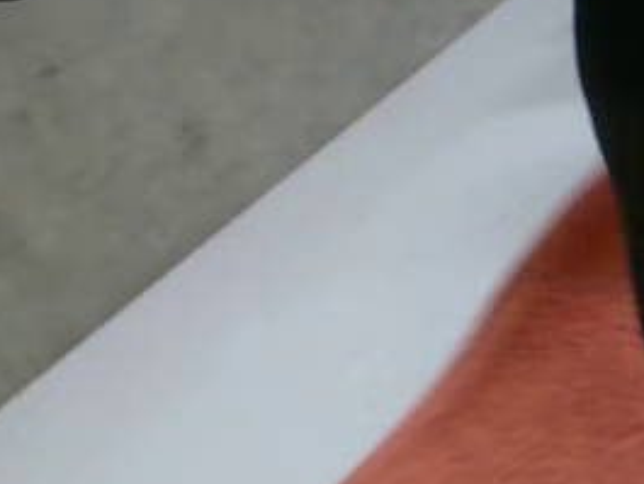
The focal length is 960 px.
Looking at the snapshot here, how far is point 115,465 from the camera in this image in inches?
17.69

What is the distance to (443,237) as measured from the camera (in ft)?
1.657

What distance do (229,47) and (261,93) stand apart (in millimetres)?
45

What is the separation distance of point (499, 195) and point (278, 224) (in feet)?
0.640

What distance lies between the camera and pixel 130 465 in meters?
0.442

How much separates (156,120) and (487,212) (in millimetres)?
299

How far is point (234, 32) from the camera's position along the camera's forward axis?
0.758 m

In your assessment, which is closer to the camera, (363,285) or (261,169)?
(363,285)

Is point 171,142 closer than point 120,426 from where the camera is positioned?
No

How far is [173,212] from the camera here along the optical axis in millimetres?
716

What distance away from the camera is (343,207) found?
631 millimetres

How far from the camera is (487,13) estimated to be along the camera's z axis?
94.5cm

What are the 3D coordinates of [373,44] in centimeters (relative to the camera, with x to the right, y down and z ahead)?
(4.1, -16.8, 85.1)

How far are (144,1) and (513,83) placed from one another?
27.0cm

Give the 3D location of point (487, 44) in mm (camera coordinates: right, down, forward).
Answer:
(134, -162, 836)

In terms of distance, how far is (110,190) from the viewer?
682 millimetres

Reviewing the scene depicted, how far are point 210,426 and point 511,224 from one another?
0.174m

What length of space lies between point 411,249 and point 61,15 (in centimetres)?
31.9

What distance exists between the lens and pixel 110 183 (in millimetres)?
682

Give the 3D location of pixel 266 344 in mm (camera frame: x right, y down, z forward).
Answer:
(-30, 53, 493)

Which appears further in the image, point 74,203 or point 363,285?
point 74,203
